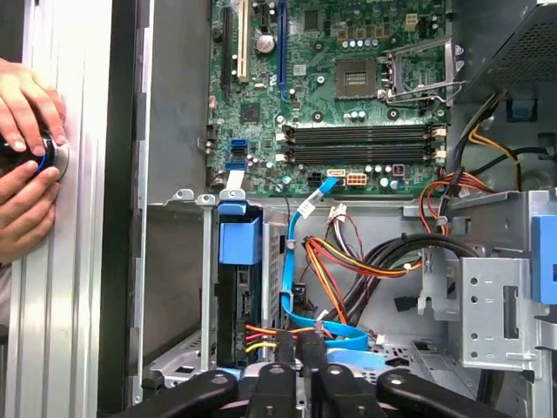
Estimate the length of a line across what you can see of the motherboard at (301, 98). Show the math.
Actual size ≈ 24.1 cm
Endpoints: (209, 98), (446, 98)
Size in the image = 446 - 209 = 237 px
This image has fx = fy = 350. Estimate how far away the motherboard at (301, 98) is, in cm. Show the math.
Depth = focal length * actual size / size in the image = 350 * 24.1 / 237 = 35.6 cm
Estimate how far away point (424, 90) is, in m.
0.32
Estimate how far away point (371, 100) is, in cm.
34.6
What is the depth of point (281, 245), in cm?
28.3
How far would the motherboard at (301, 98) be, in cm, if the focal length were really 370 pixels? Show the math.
Depth = focal length * actual size / size in the image = 370 * 24.1 / 237 = 37.6 cm
